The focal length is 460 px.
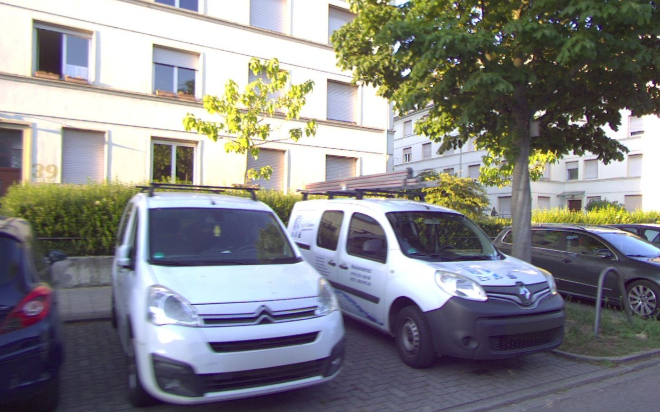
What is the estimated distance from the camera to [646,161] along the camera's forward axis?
34951 millimetres

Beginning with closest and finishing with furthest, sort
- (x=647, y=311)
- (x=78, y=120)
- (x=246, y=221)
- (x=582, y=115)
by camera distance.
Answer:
1. (x=246, y=221)
2. (x=647, y=311)
3. (x=582, y=115)
4. (x=78, y=120)

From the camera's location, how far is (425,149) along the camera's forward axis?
50.4 meters

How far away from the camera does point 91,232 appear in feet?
28.9

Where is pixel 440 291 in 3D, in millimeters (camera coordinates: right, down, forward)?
(1078, 805, 4495)

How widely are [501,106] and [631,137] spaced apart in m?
35.0

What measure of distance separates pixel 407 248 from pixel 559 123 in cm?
489

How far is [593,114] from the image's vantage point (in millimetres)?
8003

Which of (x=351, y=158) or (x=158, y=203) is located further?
(x=351, y=158)

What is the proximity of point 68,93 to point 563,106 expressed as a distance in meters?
14.0

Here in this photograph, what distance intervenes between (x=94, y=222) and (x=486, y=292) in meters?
7.32

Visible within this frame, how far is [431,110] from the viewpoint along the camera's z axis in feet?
31.8

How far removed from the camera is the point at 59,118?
572 inches

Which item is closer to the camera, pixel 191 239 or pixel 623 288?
pixel 191 239

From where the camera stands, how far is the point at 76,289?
8.05m

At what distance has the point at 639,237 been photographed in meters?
8.96

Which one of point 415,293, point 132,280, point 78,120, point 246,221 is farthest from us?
point 78,120

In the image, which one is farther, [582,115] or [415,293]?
[582,115]

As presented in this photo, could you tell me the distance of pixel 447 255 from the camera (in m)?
5.19

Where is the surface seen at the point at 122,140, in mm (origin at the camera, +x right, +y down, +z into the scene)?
(-6814, -2080, 15410)

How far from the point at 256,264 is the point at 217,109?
1039cm

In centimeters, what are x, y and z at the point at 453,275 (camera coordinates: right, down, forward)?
(123, 67, 457)

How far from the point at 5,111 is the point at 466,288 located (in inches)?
578
